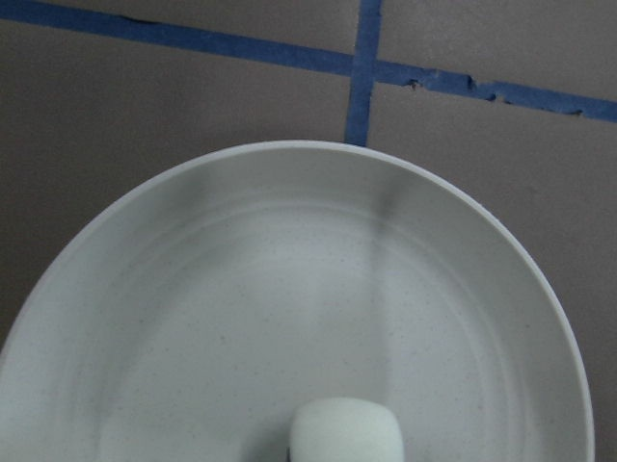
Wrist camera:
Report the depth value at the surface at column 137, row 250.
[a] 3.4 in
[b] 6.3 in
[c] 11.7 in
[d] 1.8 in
b
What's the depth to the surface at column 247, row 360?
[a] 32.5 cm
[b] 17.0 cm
b
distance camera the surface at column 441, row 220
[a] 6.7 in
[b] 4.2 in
a
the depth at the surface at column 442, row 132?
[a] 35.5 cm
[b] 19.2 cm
b
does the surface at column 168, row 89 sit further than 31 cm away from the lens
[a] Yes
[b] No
b
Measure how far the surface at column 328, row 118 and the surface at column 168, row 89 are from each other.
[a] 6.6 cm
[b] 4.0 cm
a
